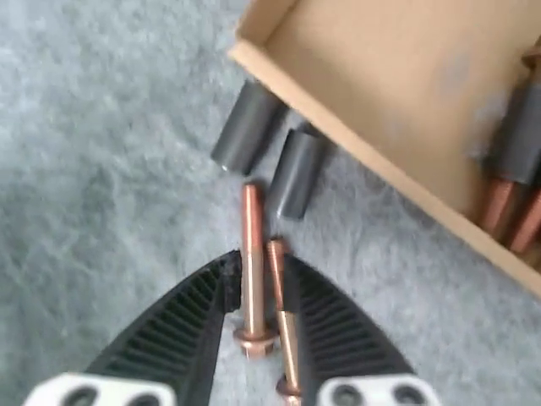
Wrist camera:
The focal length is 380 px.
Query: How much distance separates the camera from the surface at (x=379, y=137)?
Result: 16.1 centimetres.
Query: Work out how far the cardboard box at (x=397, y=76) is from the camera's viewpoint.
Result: 15.8 centimetres.
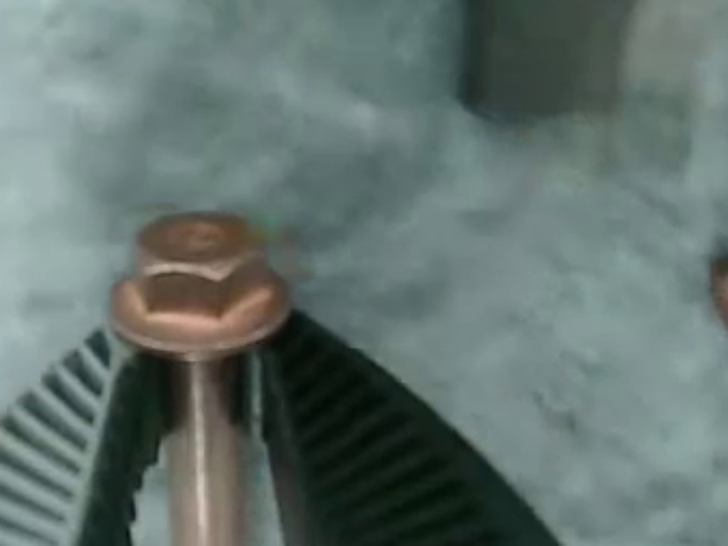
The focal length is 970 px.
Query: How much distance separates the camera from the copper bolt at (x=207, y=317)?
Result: 10.8 centimetres.
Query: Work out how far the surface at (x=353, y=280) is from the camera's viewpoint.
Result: 12.4 centimetres.
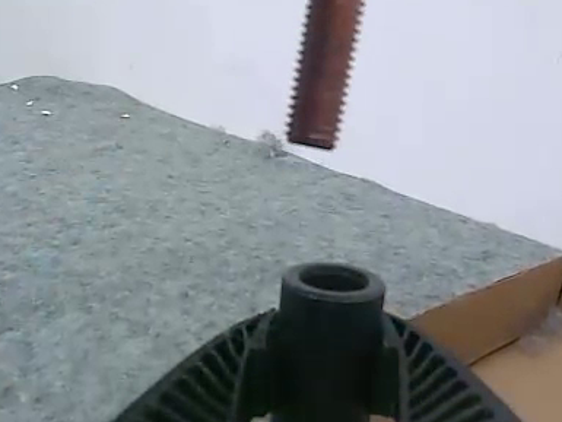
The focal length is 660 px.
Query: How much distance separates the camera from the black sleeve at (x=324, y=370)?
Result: 11.5 centimetres.
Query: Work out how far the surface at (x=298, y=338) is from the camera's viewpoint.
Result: 11.5 centimetres.
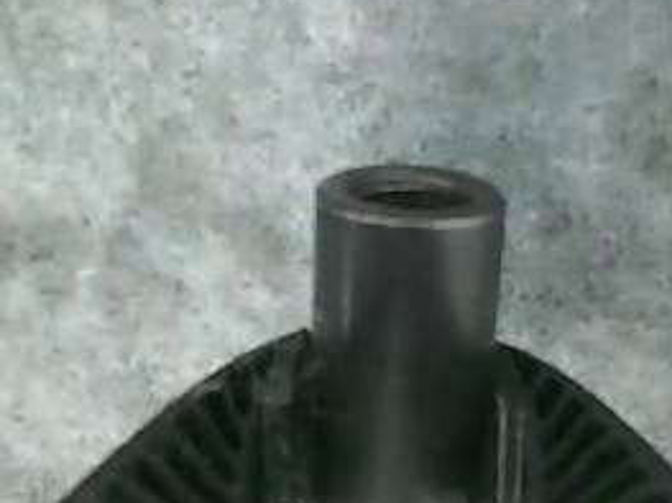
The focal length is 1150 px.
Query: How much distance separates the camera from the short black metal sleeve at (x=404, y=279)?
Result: 10.9 centimetres.
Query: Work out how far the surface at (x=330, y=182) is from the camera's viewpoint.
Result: 11.7 centimetres.
